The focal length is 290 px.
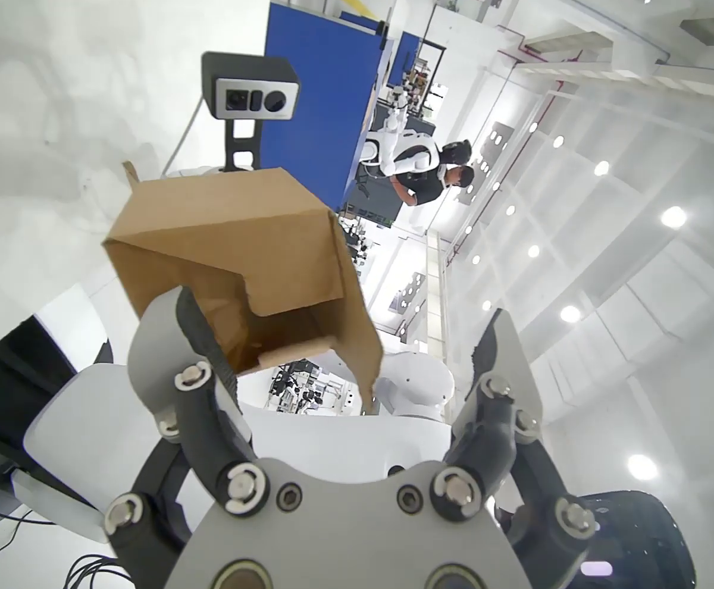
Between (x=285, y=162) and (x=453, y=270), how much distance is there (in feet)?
24.538

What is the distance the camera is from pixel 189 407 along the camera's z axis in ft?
0.233

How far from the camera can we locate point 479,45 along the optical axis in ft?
19.231

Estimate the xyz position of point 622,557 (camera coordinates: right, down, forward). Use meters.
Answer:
(0.334, 0.328, 0.311)

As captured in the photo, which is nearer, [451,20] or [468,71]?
[451,20]

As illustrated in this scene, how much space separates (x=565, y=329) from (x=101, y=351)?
238.27 inches

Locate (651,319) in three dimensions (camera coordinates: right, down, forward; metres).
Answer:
(3.778, 0.311, 3.523)

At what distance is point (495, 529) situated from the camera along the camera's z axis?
53mm

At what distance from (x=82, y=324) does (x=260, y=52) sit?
735mm

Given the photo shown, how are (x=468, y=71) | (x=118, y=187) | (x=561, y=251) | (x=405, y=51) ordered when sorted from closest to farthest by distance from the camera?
(x=118, y=187) < (x=405, y=51) < (x=561, y=251) < (x=468, y=71)

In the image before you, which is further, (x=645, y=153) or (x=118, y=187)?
(x=645, y=153)

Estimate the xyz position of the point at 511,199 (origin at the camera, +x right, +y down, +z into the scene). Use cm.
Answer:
(357.5, -221.2, 664.7)

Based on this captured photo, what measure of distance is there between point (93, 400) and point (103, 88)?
363mm

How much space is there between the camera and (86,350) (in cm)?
67.9

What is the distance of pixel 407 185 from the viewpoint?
2397 millimetres

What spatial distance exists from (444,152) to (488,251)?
210.86 inches

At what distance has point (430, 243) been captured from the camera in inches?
308.44

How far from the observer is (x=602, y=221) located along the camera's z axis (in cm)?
442.7

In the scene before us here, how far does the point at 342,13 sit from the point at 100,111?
305.9 cm

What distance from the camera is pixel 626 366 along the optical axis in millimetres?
3607

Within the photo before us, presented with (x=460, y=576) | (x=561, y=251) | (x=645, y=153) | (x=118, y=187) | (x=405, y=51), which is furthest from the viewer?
(x=561, y=251)

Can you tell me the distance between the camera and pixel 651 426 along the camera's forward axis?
3.121 meters

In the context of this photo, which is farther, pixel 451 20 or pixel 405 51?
pixel 451 20
